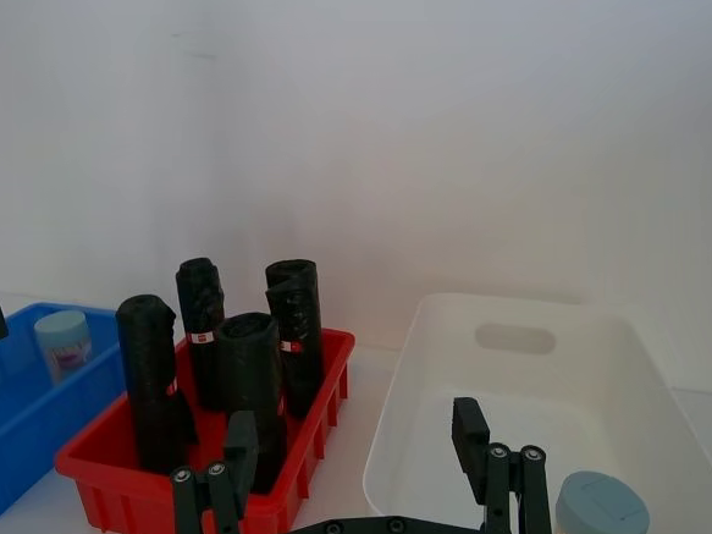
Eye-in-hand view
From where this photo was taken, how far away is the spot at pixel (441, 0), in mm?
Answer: 459 mm.
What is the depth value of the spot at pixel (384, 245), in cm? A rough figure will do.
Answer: 57 cm.
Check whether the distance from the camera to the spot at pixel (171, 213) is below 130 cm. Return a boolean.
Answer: True
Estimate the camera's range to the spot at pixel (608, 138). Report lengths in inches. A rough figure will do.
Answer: 18 in.
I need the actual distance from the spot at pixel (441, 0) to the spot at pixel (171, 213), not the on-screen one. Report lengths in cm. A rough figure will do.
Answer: 41 cm.
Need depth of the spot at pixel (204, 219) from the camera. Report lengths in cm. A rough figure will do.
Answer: 62 cm.
